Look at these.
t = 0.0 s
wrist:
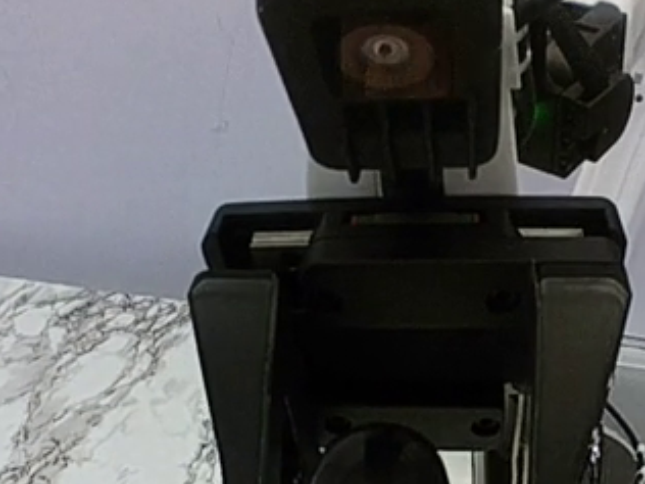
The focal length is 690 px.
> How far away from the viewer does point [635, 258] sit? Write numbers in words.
Sixty-six centimetres.
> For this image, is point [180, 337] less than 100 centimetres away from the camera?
Yes.
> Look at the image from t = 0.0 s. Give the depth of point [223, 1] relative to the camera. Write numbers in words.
Sixty-four centimetres.
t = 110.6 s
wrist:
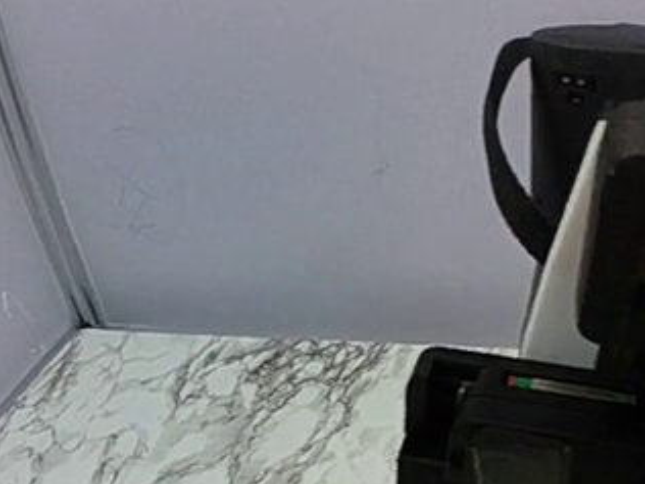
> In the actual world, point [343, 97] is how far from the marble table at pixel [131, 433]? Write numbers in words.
Forty centimetres.
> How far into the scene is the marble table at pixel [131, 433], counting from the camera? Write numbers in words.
Sixty-six centimetres.
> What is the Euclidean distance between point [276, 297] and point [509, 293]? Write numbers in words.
Twenty-seven centimetres.
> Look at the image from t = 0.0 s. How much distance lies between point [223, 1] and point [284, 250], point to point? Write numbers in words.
Fifty-four centimetres.
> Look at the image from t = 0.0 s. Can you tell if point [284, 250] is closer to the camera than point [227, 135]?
Yes.
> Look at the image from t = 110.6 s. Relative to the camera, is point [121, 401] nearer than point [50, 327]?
Yes.
